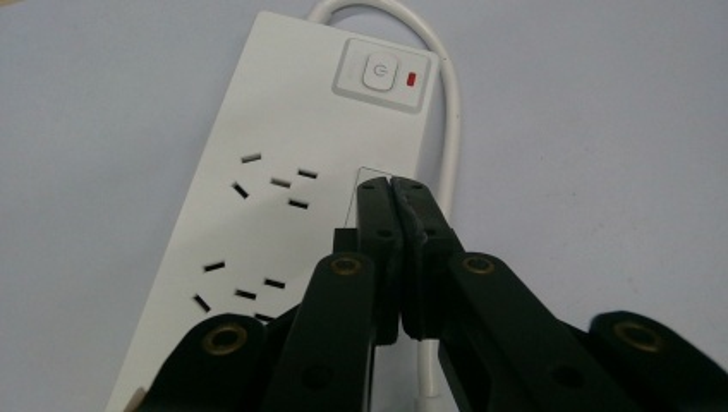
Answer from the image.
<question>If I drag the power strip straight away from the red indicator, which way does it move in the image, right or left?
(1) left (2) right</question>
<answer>1</answer>
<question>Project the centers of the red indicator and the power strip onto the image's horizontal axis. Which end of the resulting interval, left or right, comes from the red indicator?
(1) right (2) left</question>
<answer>1</answer>
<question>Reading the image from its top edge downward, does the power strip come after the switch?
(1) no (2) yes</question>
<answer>2</answer>
